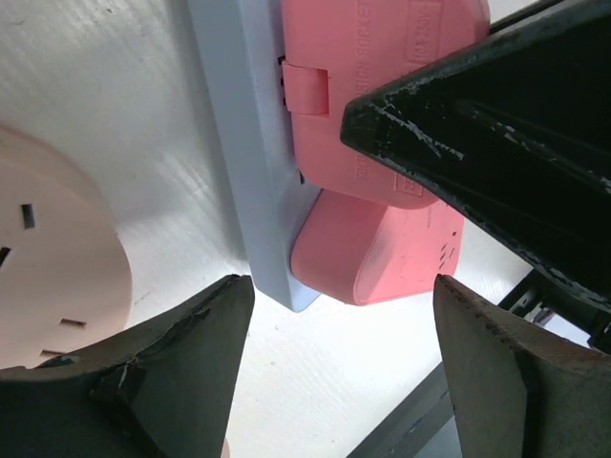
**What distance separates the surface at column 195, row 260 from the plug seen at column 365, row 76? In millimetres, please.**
Around 115 millimeters, point to point.

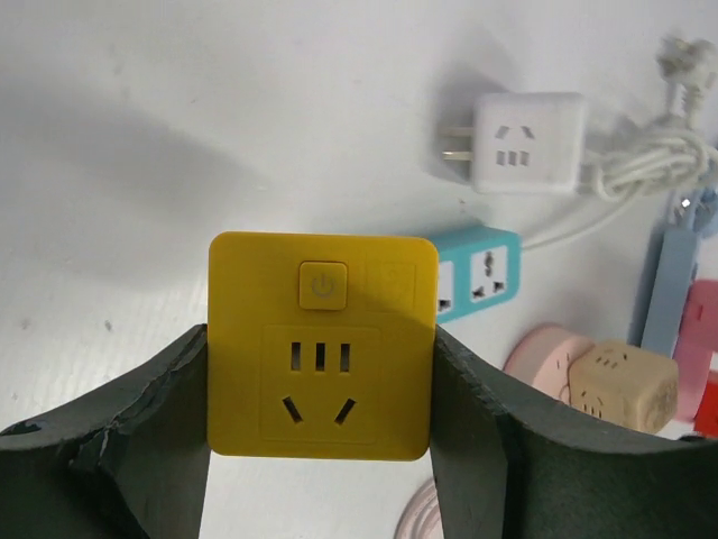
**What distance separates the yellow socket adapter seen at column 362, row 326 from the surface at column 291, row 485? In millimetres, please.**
Around 231 millimeters, point to point.

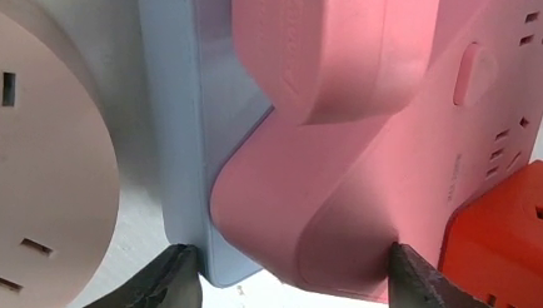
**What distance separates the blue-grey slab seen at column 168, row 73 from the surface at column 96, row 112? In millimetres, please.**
Around 19 millimeters, point to point.

